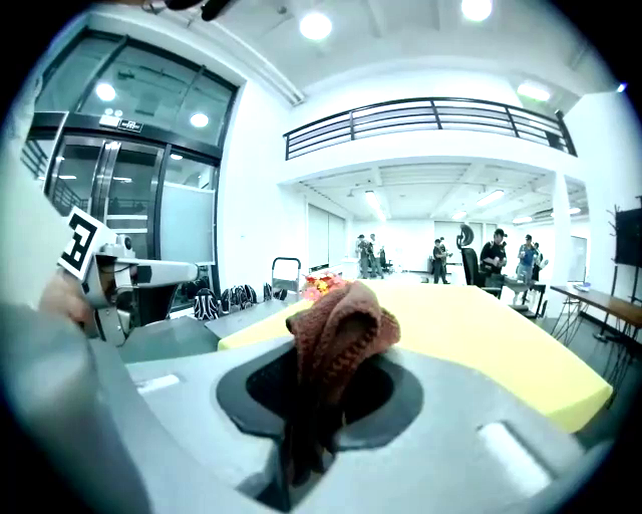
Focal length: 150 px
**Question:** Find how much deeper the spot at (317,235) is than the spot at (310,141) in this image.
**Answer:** 227 cm

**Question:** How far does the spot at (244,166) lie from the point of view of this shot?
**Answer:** 229 cm

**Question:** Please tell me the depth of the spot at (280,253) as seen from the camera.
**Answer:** 331 cm

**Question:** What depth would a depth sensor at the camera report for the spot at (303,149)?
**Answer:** 284 cm

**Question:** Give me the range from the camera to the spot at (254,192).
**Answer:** 257 cm

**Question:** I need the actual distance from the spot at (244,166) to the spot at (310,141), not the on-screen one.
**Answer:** 150 cm

